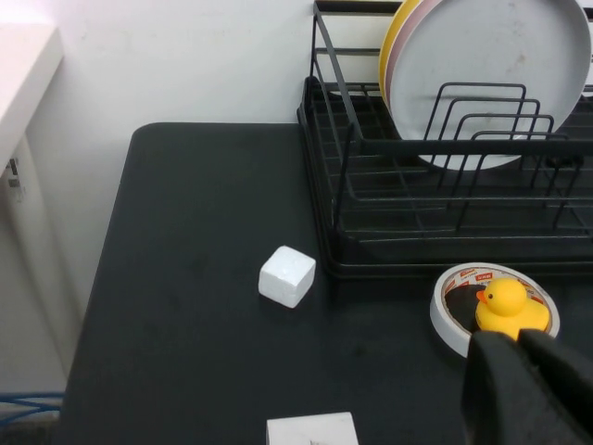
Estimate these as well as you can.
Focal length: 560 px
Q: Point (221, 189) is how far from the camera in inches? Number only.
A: 23.3
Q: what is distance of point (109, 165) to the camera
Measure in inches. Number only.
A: 31.3
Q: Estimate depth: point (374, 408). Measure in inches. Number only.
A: 15.5
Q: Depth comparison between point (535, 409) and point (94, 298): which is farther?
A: point (94, 298)
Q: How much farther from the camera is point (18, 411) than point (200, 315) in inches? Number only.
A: 27.2
